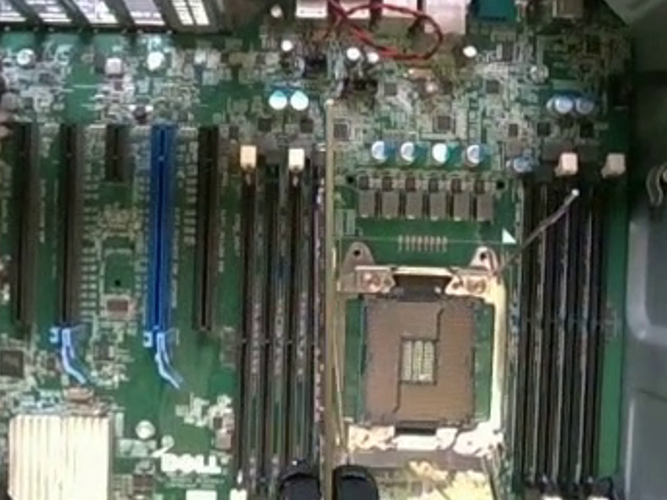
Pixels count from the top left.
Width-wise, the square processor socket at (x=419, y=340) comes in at 5 cm.
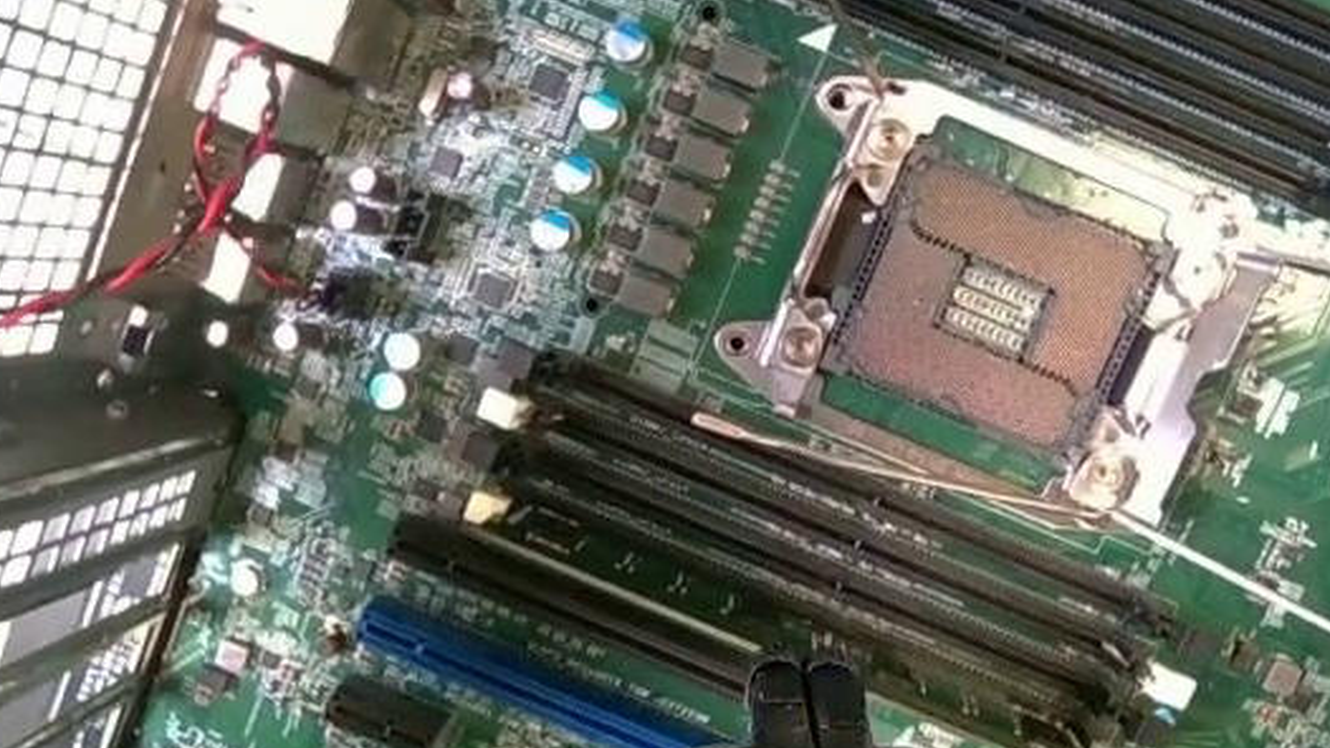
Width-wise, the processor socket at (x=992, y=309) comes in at 6 cm.
